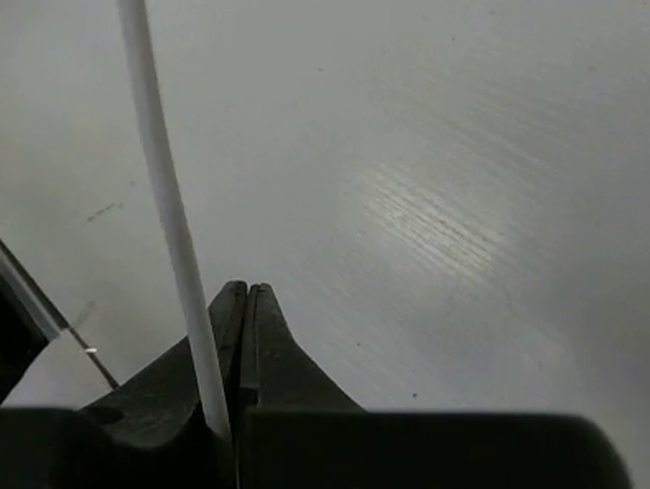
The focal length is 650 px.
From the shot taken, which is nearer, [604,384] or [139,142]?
[604,384]

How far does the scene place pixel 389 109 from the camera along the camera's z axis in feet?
1.035

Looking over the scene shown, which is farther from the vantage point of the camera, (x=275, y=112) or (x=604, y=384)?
(x=275, y=112)

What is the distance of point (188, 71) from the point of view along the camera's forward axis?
1.267 feet

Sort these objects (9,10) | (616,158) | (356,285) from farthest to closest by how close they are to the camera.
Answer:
(9,10) → (356,285) → (616,158)

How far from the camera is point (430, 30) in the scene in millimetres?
318

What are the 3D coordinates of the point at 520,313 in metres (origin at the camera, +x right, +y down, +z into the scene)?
(0.077, 0.027, 0.262)

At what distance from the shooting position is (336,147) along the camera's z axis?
32.3cm

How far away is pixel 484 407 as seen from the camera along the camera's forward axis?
0.259 meters

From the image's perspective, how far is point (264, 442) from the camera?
33 millimetres

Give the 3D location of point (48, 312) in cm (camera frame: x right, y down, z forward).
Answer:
(-16.8, 4.1, 38.2)

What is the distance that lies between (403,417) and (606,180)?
0.833 feet

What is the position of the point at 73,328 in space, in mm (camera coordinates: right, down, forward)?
(-148, 49, 370)

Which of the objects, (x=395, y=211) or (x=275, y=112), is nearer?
(x=395, y=211)

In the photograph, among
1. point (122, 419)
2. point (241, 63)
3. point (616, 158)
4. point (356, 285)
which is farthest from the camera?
point (241, 63)

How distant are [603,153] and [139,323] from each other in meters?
0.241

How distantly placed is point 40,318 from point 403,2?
0.277 metres

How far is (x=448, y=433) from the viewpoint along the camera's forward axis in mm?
34

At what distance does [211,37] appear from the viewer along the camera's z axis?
0.386 m

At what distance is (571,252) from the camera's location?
0.260m

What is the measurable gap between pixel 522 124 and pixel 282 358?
8.55 inches

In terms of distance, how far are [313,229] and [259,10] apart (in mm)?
147

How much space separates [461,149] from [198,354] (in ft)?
0.731
